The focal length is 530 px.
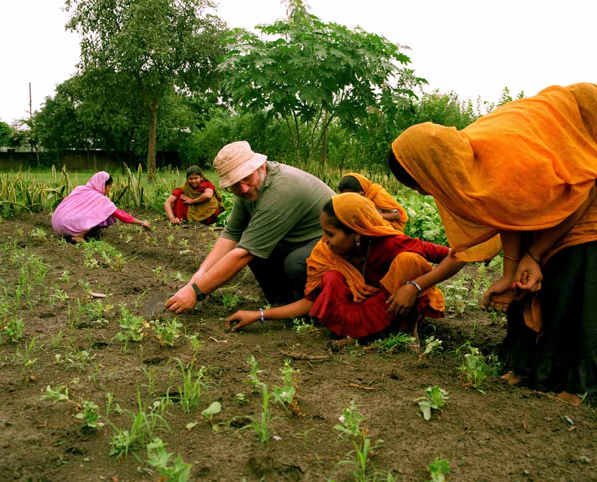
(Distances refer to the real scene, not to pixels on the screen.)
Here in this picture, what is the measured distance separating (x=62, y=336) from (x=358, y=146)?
306 inches

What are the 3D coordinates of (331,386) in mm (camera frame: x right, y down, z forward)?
(151, 670, 2451)

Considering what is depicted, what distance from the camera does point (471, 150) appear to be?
7.13 ft

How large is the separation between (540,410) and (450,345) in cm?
85

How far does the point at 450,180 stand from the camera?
7.17 feet

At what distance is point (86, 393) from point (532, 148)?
2153 mm

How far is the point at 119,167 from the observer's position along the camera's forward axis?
91.8 ft

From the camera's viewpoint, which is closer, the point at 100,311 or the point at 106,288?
the point at 100,311

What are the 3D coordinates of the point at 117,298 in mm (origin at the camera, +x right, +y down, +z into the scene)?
(-1350, 425, 3957)

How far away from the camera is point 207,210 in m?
7.64

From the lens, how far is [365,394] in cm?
236

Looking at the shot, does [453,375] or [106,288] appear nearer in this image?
[453,375]

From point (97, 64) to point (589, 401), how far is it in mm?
19125

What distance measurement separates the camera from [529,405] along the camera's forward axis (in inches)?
88.8

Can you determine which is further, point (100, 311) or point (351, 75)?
point (351, 75)

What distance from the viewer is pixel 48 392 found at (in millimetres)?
2186

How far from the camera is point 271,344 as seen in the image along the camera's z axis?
3010mm

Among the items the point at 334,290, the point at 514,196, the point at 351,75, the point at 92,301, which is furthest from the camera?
the point at 351,75

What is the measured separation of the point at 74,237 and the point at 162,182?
340cm

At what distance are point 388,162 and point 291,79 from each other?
5.48 metres

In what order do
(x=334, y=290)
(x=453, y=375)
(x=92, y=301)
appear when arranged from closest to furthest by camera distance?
(x=453, y=375)
(x=334, y=290)
(x=92, y=301)

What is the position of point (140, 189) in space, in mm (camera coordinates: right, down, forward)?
(-2674, -878, 9023)

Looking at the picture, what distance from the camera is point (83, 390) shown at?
2369mm
